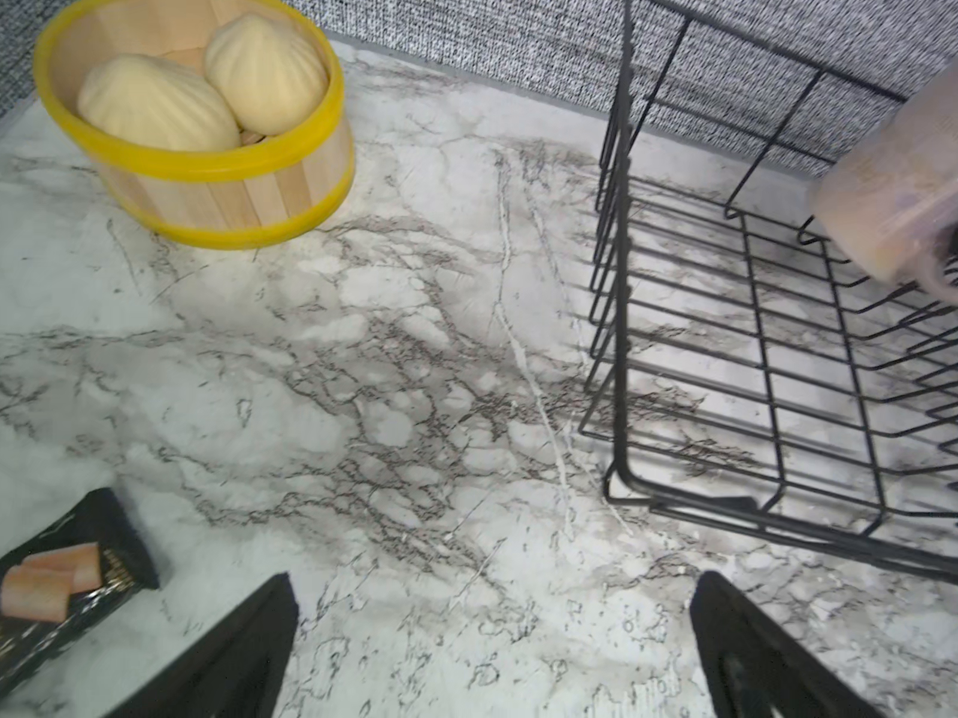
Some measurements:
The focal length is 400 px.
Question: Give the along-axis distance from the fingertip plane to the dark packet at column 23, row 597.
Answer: Approximately 41 mm.

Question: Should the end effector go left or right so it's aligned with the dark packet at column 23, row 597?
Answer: The dark packet at column 23, row 597? left.

